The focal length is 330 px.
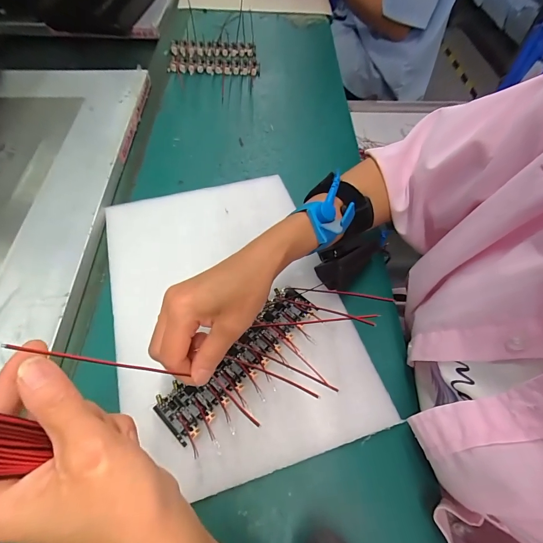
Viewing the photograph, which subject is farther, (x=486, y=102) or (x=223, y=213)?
(x=223, y=213)

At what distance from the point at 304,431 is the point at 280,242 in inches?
6.08

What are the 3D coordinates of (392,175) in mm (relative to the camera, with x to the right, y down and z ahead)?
(110, -87, 298)

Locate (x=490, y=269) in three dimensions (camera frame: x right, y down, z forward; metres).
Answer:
(0.154, -0.001, 0.230)

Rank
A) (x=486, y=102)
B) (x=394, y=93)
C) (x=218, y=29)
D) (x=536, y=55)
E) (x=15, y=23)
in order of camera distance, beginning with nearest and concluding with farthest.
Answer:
(x=486, y=102), (x=15, y=23), (x=218, y=29), (x=394, y=93), (x=536, y=55)

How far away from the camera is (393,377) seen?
0.991ft

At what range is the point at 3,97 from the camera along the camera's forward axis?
1.638 feet

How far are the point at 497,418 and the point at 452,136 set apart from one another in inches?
8.15

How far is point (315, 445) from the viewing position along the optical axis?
10.26 inches

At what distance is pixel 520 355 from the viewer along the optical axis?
21.1cm

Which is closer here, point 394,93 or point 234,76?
point 234,76

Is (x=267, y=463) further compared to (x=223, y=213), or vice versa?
(x=223, y=213)

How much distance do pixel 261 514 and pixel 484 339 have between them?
20.5 cm

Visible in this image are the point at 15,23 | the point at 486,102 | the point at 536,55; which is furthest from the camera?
the point at 536,55

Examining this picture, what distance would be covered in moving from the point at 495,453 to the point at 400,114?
1037 mm

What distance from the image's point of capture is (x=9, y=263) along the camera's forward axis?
0.333m

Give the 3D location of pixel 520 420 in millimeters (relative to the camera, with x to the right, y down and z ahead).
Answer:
(146, 87, 191)

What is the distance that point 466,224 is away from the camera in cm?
26.1

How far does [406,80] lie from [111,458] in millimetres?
1236

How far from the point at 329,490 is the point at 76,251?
331 millimetres

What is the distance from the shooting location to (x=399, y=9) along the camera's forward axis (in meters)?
0.846

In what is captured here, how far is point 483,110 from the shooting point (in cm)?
24.8

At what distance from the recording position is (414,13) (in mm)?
860
